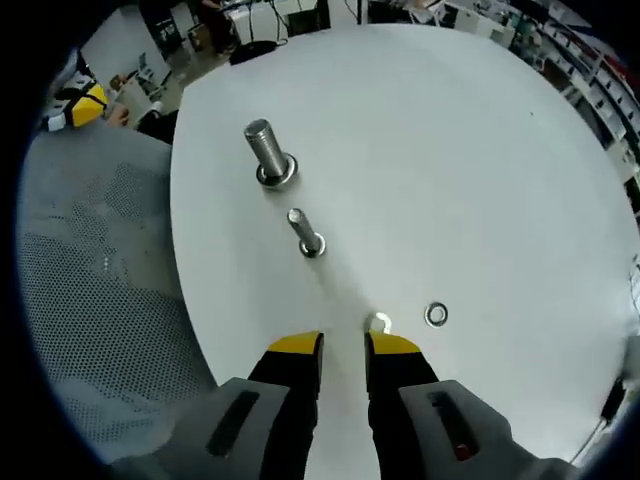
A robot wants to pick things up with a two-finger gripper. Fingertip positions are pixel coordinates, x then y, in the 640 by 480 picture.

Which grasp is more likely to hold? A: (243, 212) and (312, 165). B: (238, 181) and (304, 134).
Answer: B

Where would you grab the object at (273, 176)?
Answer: [[247, 167], [292, 143]]

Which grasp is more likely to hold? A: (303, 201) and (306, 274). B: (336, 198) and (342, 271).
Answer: A

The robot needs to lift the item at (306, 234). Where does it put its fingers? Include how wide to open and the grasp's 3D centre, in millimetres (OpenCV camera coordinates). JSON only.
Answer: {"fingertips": [[281, 262], [333, 210]], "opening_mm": 47, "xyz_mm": [-17, -2, 134]}

